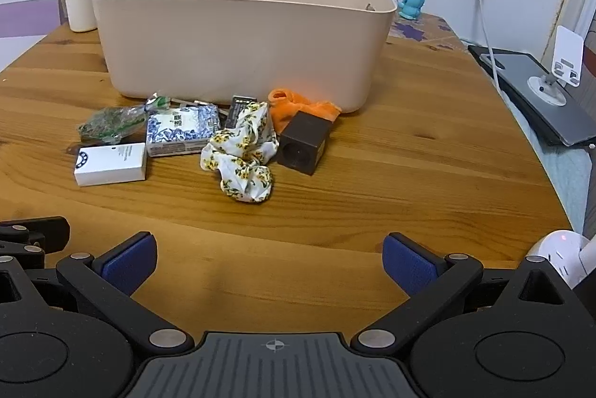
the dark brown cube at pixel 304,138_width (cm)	3.6
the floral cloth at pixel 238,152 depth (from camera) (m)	0.262
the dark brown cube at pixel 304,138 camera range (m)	0.282
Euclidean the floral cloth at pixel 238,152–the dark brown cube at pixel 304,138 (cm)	5.6
